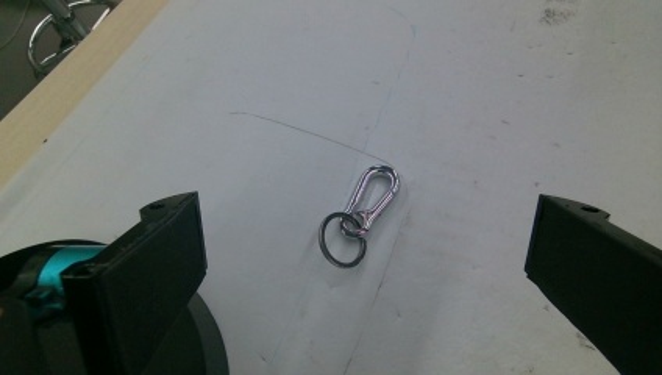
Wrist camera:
The distance from the camera to the surface at (x=394, y=55) is 0.242 m.
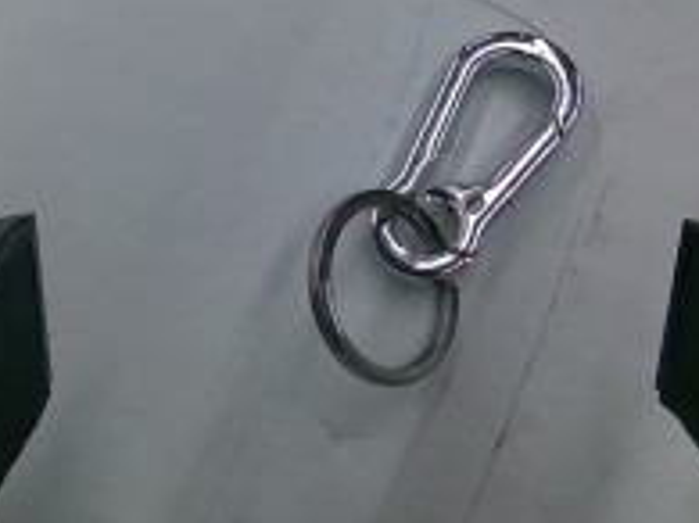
The distance from the camera to the clip located at (x=474, y=148) is 0.137 m.
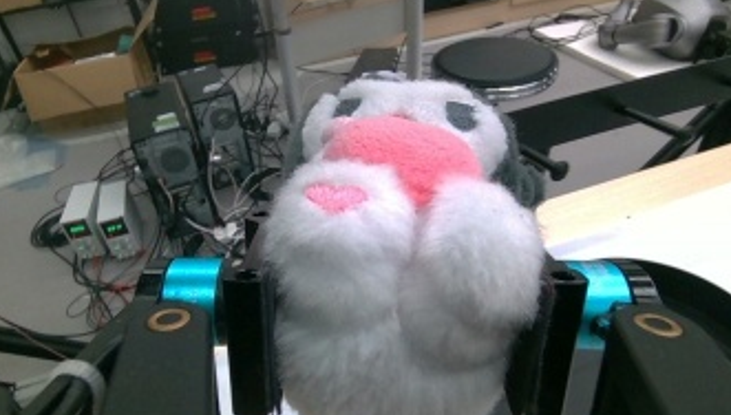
The distance from the camera to the small grey-and-white plush toy located at (x=403, y=283) is 0.072 m.
